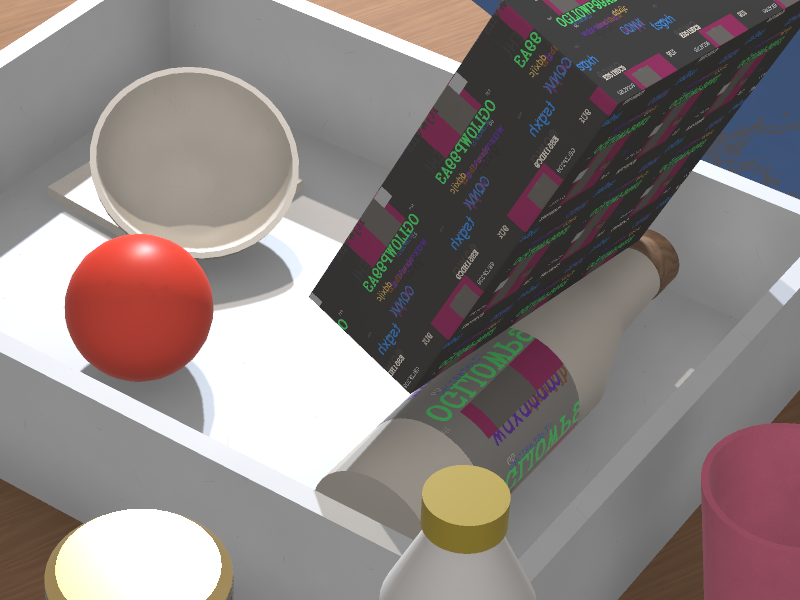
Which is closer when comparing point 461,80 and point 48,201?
point 461,80

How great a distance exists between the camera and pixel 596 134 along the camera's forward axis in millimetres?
902

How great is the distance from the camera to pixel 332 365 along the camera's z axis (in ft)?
3.727

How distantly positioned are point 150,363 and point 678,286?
0.869 ft

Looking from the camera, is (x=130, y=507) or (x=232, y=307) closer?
(x=130, y=507)

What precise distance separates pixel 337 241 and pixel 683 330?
0.577 ft

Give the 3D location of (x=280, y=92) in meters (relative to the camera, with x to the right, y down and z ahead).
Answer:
(-0.062, -0.108, 1.276)

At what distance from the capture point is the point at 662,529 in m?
1.045

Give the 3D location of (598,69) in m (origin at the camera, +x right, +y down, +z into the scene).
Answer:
(0.073, -0.084, 0.903)

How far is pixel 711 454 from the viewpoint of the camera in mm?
979

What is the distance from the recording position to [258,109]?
1208 millimetres

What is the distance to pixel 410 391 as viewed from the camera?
989 millimetres

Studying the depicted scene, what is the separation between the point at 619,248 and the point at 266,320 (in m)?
0.171

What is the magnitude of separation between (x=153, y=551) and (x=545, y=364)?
0.809 feet

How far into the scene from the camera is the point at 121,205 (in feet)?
3.899

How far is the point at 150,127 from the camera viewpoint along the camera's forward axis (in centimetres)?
121.0

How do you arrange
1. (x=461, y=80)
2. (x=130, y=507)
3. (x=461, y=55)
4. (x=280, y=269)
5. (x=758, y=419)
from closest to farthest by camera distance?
(x=461, y=80) → (x=130, y=507) → (x=758, y=419) → (x=280, y=269) → (x=461, y=55)
